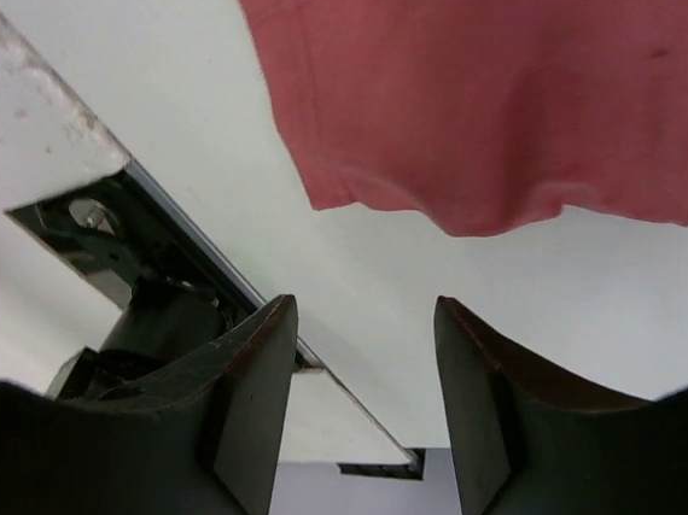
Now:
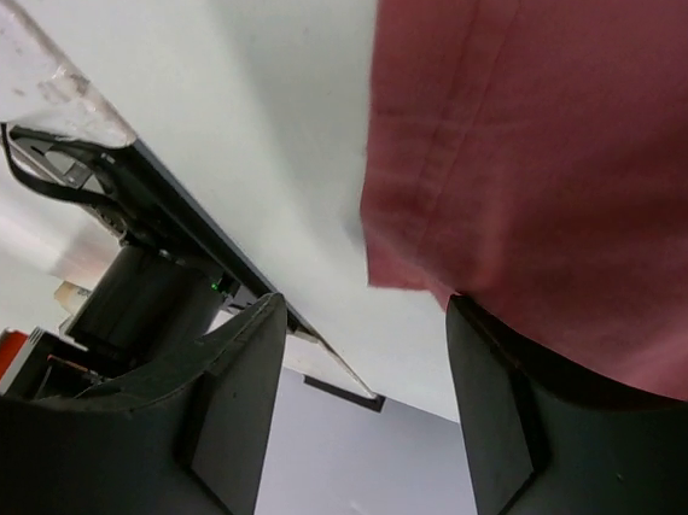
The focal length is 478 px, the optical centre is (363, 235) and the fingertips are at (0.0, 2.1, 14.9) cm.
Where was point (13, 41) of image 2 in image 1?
[46, 95]
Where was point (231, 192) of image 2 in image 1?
[202, 182]
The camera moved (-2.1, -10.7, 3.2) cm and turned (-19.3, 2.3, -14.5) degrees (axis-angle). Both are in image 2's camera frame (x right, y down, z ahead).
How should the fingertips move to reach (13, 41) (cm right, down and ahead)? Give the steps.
Same point in image 1: (46, 95)
Lens distortion: small
Without the rotation = (46, 95) rotated by (19.3, -2.3, 14.5) degrees = (24, -220)
Disparity in y = -220 - 41 = -261 px
Pixels from centre = -220 - 235 = -455 px
Depth = (focal length * move down - pixels from centre * move ahead) / disparity = (478 * (-10.7) - (-455) * 3.2) / (-261) = (-5114.6 - (-1456)) / (-261) = -3658.6 / (-261) = 14.0 cm
Right of the camera: about -10.4 cm
Down from the camera: about -5.8 cm
From the fingertips = (right, down, depth) - fingertips = (-10.4, -5.8, 14.0) - (0.0, 2.1, 14.9) = (-10.4, -7.9, -0.9) cm
If I closed now, would that point be between the fingertips? no
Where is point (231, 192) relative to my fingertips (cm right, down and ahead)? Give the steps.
Same point in image 1: (202, 182)
Lens distortion: small
Without the rotation = (202, 182) rotated by (19.3, -2.3, 14.5) degrees = (203, -44)
Disparity in y = -44 - 192 = -236 px
Pixels from centre = -44 - 235 = -279 px
Depth = (focal length * move down - pixels from centre * move ahead) / disparity = (478 * (-10.7) - (-279) * 3.2) / (-236) = (-5114.6 - (-892.8)) / (-236) = -4221.8 / (-236) = 17.9 cm
Right of the camera = (x - centre x) * depth / focal length = (231 - 363) * 17.9 / 478 = -4.9 cm
Down from the camera = (y - centre y) * depth / focal length = (192 - 235) * 17.9 / 478 = -1.6 cm
From the fingertips = (right, down, depth) - fingertips = (-4.9, -1.6, 17.9) - (0.0, 2.1, 14.9) = (-4.9, -3.7, 3.0) cm
If I closed now, would that point be between the fingertips? no
